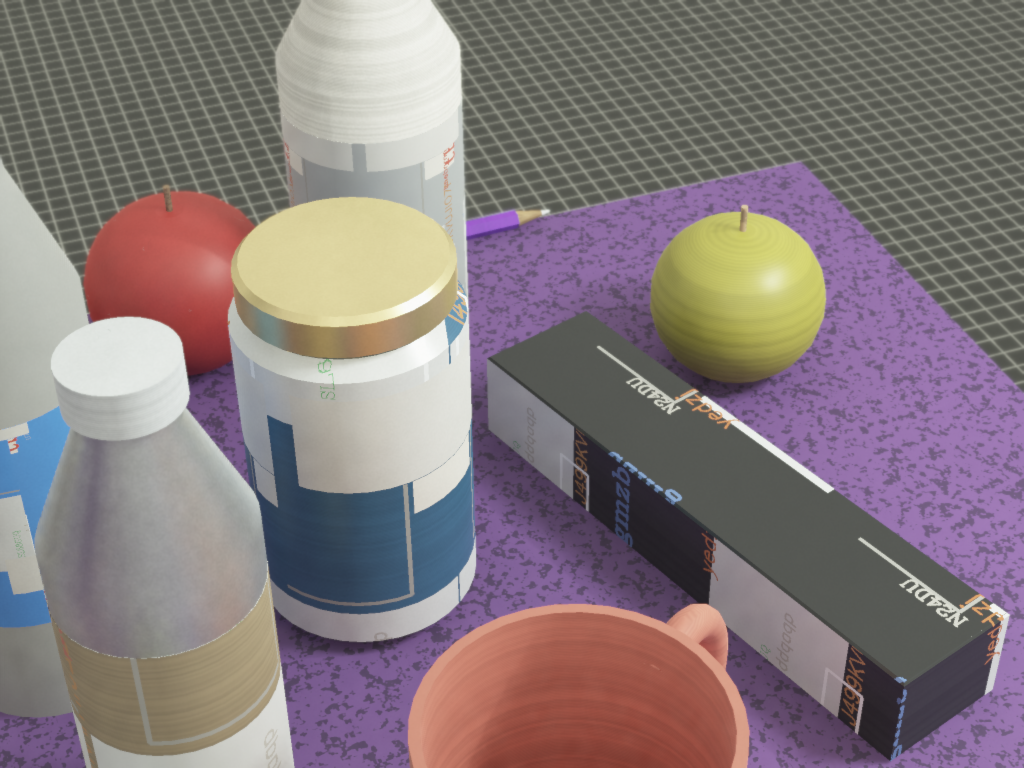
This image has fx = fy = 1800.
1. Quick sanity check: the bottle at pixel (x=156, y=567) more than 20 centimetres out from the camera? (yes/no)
yes
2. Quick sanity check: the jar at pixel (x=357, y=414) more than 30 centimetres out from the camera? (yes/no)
yes
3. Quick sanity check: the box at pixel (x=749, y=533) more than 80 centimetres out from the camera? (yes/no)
no
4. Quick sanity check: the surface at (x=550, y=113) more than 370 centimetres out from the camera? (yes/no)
no
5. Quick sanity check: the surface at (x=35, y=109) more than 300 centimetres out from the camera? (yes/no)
no
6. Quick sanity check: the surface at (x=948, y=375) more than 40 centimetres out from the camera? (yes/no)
yes
